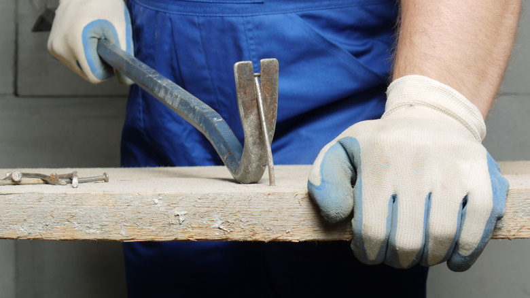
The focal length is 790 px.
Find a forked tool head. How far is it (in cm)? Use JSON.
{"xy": [257, 117], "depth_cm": 67.9}
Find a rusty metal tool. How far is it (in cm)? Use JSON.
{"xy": [203, 114], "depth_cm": 73.0}
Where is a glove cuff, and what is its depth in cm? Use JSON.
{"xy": [434, 101], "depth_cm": 67.9}
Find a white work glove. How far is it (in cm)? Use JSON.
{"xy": [414, 179], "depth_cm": 60.6}
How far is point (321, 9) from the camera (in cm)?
87.8
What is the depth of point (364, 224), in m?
0.62
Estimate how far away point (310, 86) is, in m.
0.90
